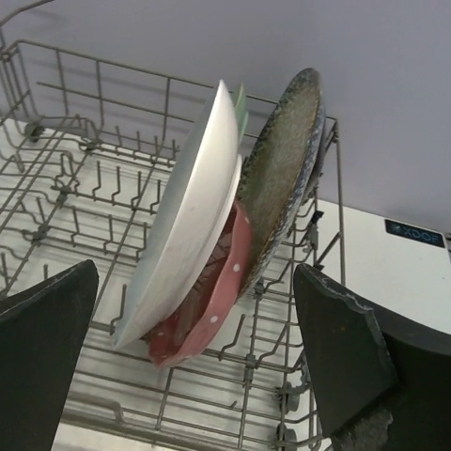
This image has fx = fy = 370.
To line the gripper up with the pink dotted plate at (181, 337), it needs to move 0.8 in left.
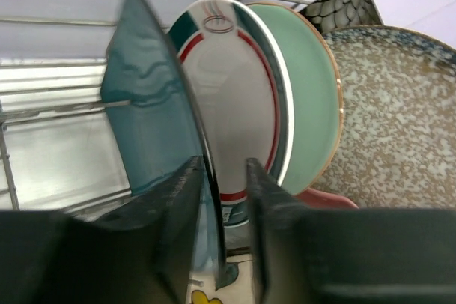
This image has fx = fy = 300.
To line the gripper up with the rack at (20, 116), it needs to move 7.7 in left.
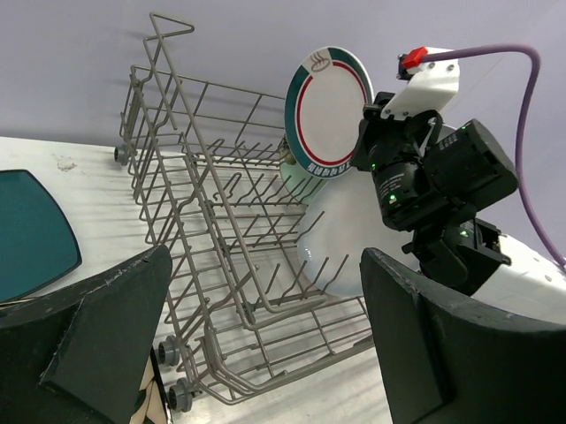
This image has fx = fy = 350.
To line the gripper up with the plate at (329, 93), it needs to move 3.3 in right.
